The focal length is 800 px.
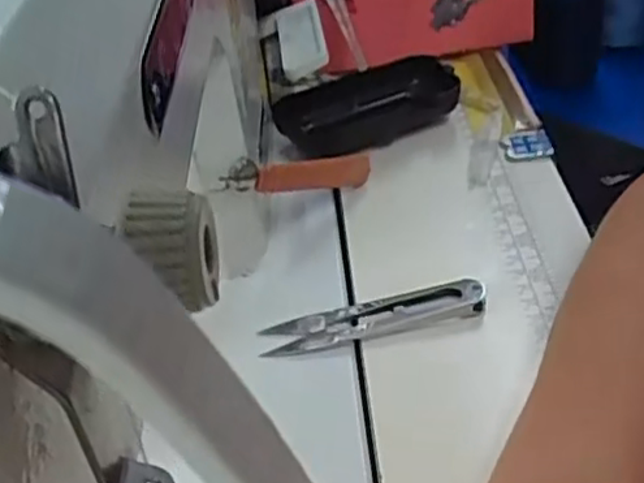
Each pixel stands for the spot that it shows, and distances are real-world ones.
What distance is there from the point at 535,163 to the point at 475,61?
117mm

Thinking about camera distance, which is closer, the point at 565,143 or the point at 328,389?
the point at 328,389

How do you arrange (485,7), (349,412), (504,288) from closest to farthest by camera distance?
(349,412) < (504,288) < (485,7)

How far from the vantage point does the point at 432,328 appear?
357 millimetres

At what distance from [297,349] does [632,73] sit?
633 millimetres

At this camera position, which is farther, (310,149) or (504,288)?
(310,149)

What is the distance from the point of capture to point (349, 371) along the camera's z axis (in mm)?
345

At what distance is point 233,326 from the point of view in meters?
0.370

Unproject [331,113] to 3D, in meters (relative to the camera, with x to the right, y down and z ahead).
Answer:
(0.006, -0.077, 0.480)

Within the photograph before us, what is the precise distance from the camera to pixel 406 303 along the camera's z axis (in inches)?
14.32

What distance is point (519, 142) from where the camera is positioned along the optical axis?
461mm

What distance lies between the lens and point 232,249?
392mm

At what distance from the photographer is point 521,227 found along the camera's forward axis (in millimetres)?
410

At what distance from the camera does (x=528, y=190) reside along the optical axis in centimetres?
43.2

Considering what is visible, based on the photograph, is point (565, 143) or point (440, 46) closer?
point (440, 46)

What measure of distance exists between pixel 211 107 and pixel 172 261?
256 mm

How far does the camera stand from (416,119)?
48.4 cm

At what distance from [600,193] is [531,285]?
0.712ft

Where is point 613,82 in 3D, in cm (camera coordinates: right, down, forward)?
(30.9, -16.8, 82.7)

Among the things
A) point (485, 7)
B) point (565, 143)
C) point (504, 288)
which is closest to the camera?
point (504, 288)

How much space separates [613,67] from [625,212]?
55.7 cm

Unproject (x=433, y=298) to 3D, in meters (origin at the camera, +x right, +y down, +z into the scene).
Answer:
(0.052, 0.026, 0.366)

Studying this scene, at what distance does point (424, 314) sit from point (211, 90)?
0.443 ft
